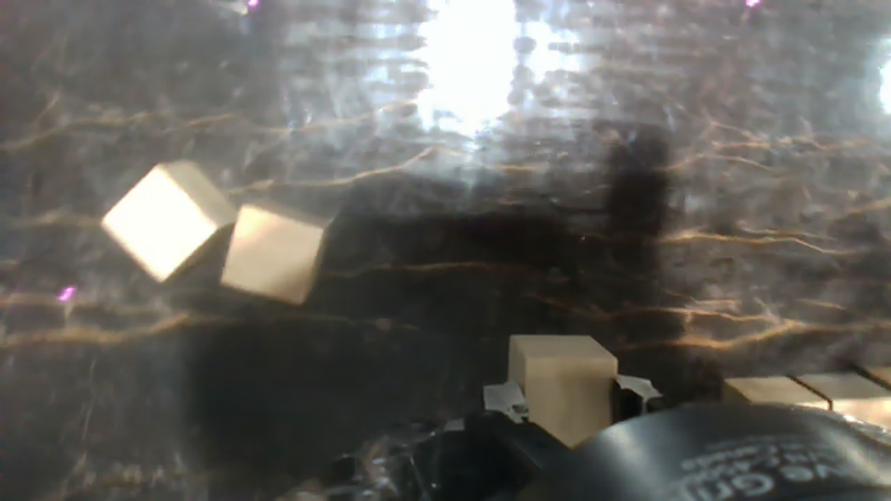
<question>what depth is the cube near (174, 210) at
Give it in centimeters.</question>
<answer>about 22.3 cm</answer>
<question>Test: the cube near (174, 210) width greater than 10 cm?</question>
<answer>no</answer>
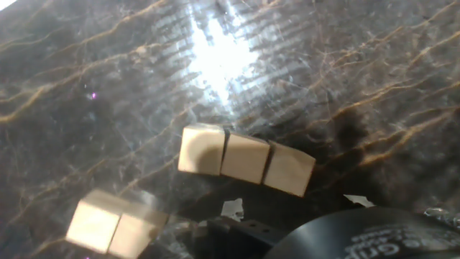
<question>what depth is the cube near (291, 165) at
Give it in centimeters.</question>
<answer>about 23.4 cm</answer>
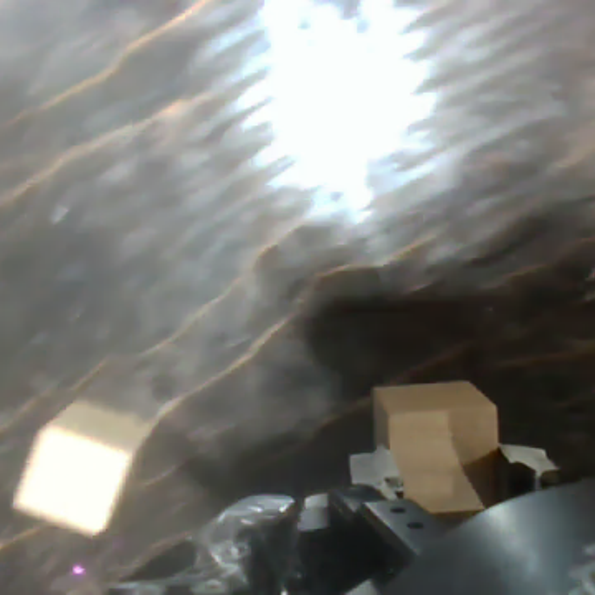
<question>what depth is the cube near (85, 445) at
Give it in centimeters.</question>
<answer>about 24.5 cm</answer>
